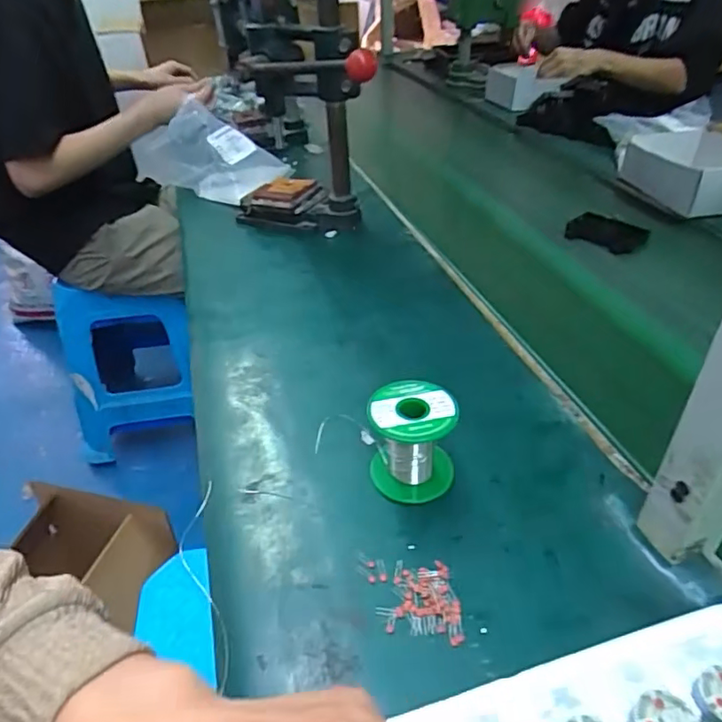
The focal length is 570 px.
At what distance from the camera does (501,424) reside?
0.525m

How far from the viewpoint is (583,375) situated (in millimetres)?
786

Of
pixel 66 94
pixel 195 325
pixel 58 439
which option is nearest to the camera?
pixel 195 325

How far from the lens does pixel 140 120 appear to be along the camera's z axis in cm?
107.8

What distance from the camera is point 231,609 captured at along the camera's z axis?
1.294ft

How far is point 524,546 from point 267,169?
0.868 metres

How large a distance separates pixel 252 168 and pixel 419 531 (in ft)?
2.715

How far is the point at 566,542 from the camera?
421 millimetres

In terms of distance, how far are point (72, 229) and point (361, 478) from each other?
0.912 meters

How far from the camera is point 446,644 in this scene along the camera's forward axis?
0.367 meters

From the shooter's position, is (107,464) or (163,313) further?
(107,464)

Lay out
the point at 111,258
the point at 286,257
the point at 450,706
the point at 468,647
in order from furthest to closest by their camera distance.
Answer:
the point at 111,258, the point at 286,257, the point at 468,647, the point at 450,706

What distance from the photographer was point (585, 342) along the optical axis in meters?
0.802

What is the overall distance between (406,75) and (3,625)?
205.4 centimetres

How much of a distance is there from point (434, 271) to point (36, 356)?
66.26 inches

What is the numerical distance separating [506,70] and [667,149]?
31.18 inches

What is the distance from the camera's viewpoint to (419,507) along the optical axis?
0.455 meters

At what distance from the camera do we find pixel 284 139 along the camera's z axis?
4.027 feet

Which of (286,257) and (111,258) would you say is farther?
(111,258)

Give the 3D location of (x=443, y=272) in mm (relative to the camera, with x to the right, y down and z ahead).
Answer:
(111, -119, 764)

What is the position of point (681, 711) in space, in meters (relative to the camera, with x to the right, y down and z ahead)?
(0.165, 0.181, 0.293)

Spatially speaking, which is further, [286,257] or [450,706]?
[286,257]

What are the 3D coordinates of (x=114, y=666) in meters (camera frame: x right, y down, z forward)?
(-0.101, 0.125, 0.232)
